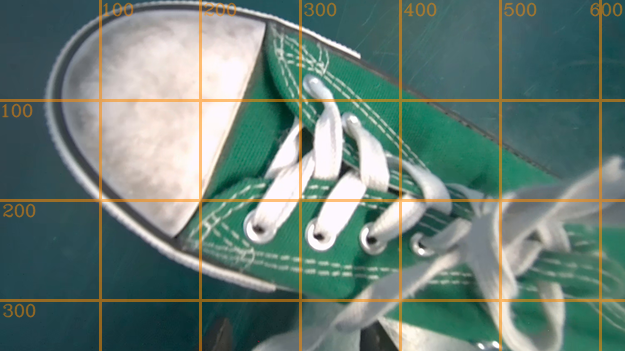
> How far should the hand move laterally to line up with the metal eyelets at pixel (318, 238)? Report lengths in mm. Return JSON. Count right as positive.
{"right_mm": 8}
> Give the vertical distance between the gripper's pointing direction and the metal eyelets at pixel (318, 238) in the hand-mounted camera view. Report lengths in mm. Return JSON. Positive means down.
{"down_mm": -31}
